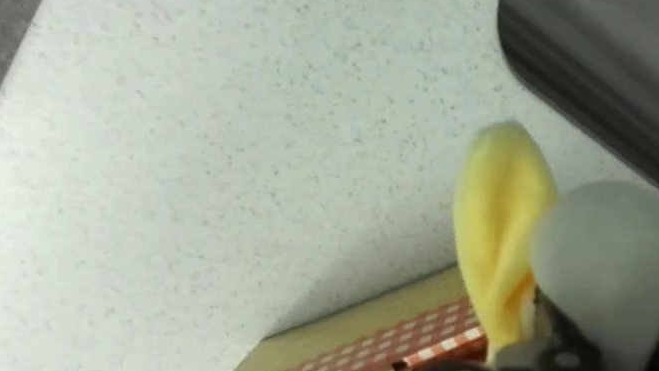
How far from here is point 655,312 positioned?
13.7 centimetres

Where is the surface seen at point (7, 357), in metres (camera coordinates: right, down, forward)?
(-0.182, 0.100, 0.451)

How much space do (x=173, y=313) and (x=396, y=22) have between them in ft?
0.68

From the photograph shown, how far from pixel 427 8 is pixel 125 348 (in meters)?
0.26

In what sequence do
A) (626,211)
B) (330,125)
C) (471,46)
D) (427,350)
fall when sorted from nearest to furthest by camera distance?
(626,211), (427,350), (471,46), (330,125)

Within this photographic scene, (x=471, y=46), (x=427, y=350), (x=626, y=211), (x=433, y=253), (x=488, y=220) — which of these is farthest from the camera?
(x=433, y=253)

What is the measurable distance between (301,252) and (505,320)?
0.23 meters

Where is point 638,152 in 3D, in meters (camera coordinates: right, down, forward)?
(0.149, -0.017, 0.338)

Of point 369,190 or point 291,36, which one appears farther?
point 369,190

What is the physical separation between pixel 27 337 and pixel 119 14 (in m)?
0.20

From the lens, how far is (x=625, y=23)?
0.31 metres

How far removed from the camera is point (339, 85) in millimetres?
343

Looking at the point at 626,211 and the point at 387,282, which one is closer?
the point at 626,211

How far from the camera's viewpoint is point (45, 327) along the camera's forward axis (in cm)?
43.6

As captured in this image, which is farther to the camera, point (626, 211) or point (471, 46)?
point (471, 46)

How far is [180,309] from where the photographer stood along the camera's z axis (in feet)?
1.37

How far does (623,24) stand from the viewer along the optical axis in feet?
1.02

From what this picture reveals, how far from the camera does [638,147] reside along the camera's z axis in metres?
0.34

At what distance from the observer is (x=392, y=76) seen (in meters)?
0.34

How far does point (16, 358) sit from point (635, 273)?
399 mm

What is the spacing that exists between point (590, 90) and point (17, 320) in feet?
1.09

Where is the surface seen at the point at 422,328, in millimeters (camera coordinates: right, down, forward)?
(40, 62, 311)

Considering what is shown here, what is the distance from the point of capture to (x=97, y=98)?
1.190 feet
